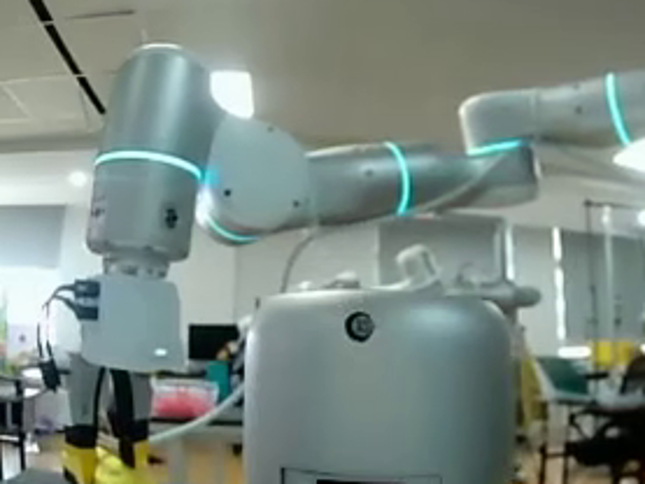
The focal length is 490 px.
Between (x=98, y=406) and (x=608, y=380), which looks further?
(x=608, y=380)

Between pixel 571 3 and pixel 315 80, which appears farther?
pixel 315 80

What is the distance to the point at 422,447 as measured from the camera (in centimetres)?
6.8

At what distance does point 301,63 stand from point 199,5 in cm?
78.3

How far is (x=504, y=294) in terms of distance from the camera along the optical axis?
6.116 feet

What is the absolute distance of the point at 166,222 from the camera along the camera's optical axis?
40.3 centimetres

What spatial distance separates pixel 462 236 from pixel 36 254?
4277 millimetres

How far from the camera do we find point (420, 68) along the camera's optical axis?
2.887 meters

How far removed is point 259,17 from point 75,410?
8.147ft

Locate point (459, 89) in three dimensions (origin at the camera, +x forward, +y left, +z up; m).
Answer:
(3.088, -0.887, 1.029)

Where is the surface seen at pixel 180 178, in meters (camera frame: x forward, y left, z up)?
(0.409, 0.122, 0.055)

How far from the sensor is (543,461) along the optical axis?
2.138m

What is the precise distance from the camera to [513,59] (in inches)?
105.34

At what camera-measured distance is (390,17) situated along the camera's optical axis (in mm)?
2435

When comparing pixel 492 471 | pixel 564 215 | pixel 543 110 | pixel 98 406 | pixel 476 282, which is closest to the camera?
pixel 492 471

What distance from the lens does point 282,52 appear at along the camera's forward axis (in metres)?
2.790

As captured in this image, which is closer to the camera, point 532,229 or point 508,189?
point 508,189

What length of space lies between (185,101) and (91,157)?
399.6 cm

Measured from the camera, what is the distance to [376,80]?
3.054 m

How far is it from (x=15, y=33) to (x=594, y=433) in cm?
389.1

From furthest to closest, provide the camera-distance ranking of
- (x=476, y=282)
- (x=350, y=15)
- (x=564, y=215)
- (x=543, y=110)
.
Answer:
(x=564, y=215) → (x=350, y=15) → (x=476, y=282) → (x=543, y=110)

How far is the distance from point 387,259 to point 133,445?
425.1 centimetres

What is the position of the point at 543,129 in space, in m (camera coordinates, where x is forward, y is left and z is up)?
(0.589, -0.285, 0.153)
